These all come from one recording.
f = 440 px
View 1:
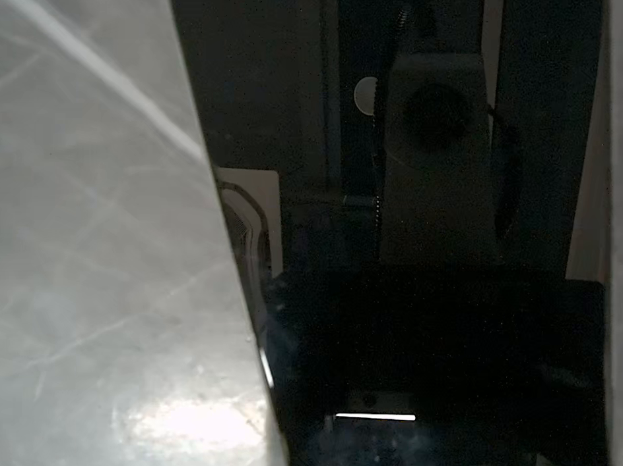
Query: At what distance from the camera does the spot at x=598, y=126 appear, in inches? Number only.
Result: 2.9
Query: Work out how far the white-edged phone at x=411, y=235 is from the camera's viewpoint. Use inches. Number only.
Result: 3.4
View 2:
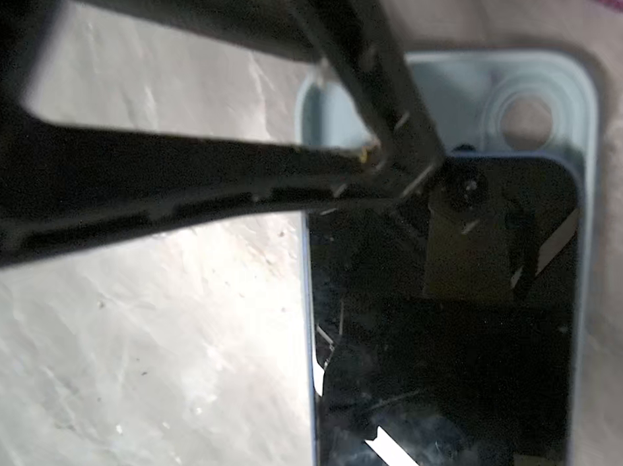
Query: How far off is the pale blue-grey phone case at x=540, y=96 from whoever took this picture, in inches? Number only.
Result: 4.3
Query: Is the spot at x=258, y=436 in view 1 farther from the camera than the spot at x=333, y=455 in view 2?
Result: no
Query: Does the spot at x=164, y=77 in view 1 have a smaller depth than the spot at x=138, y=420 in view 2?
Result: yes
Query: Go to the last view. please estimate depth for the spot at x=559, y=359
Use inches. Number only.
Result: 4.4
